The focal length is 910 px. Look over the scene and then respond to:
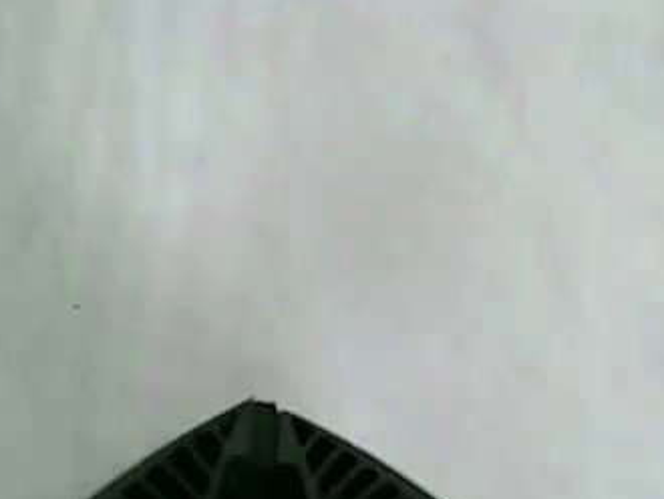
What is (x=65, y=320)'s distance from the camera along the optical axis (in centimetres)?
14.1

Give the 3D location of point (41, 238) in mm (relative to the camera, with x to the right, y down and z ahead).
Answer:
(-46, -2, 142)

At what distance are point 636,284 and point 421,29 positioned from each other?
49mm

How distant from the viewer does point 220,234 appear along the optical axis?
0.455ft

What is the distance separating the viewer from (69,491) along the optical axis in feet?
0.458

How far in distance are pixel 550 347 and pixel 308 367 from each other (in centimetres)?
3.6

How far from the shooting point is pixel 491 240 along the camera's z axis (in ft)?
0.438

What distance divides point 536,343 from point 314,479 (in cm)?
4.1

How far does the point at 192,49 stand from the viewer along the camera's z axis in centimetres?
14.1

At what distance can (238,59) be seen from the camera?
0.460ft

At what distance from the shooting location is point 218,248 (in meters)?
0.139

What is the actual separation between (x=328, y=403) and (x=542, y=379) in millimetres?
32

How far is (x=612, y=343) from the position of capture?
13.1 cm

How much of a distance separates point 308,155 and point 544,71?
0.119 ft

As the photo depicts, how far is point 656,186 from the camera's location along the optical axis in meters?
0.131

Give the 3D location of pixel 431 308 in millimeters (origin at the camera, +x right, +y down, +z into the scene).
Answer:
(15, 9, 134)

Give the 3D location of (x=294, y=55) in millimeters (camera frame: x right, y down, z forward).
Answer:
(-6, -29, 139)
